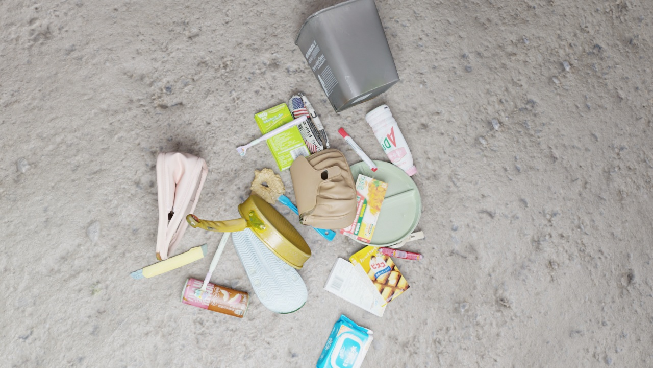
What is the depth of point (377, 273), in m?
1.116
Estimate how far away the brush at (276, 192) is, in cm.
114.4
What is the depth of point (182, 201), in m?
0.966
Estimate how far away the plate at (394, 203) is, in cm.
117.5
